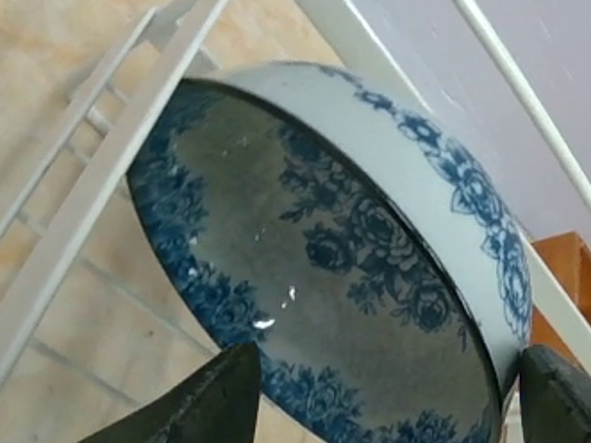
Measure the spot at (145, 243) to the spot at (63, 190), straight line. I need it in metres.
0.034
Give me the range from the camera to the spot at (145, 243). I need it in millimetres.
266
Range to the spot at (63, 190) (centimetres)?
24.9
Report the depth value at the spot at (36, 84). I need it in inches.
10.0
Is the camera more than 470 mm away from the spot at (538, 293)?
No
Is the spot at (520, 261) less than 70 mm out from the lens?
No
